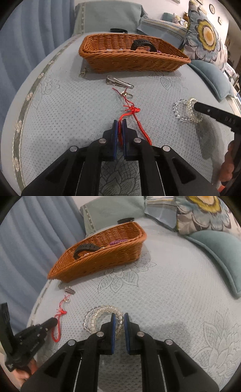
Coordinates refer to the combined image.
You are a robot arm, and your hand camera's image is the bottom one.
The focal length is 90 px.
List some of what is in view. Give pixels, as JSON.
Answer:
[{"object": "clear bead bracelets", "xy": [97, 316]}, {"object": "teal cushion", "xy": [218, 251]}]

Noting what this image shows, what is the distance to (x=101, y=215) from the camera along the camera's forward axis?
2.512 feet

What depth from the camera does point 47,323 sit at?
14.6cm

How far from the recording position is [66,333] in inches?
5.77

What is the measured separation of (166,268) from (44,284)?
70.8cm

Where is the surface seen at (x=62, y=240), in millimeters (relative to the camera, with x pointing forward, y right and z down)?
(633, -537, -491)

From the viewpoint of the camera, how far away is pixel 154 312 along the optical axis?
0.121m

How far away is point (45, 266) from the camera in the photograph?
0.516m

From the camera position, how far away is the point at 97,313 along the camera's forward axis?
5.75 inches

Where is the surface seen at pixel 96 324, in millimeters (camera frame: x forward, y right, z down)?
(137, -37, 49)

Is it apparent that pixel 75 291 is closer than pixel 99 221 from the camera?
Yes

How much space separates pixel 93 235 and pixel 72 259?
12.5 centimetres

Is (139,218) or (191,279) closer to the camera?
(191,279)

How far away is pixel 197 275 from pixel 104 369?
22.7 centimetres

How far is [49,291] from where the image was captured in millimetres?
292

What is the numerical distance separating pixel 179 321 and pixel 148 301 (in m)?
0.056

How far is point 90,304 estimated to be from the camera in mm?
169

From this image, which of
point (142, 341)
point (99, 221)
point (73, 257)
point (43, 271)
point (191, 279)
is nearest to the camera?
point (142, 341)
